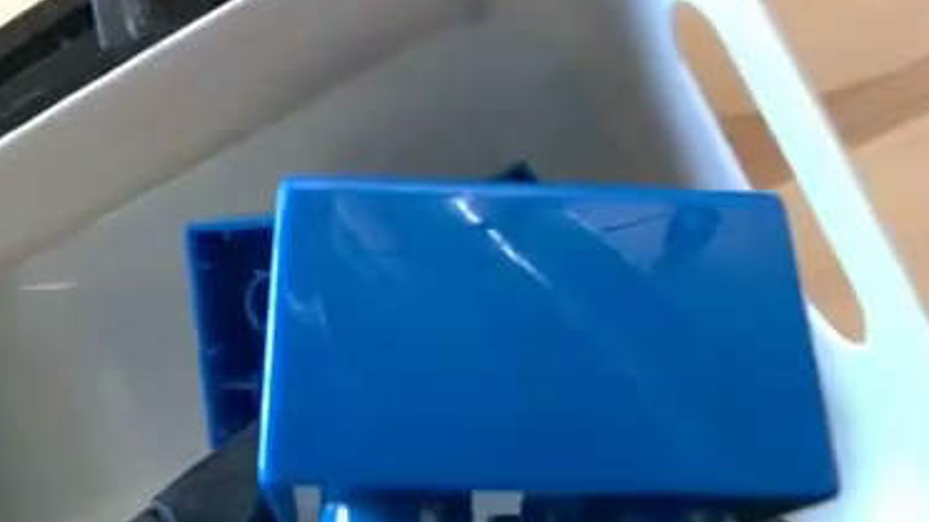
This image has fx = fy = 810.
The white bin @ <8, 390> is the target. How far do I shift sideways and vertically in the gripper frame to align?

Left by 0.104 m; down by 0.038 m.

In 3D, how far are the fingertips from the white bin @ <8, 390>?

Around 0.146 m.

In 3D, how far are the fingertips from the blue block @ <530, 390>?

Around 0.050 m.

